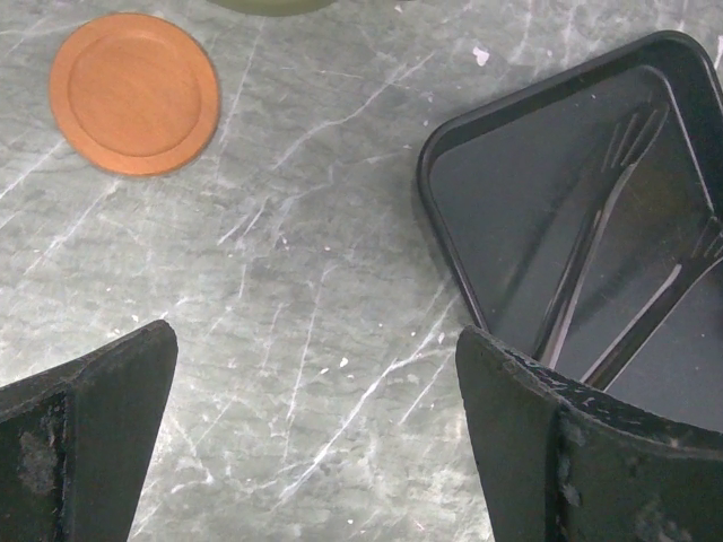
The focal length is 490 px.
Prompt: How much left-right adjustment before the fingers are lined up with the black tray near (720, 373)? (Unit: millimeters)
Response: 304 mm to the right

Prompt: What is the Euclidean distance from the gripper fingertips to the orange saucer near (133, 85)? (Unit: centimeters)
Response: Roughly 20.3 cm

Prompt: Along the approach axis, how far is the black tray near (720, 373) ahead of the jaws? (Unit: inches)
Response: Roughly 3.9 in

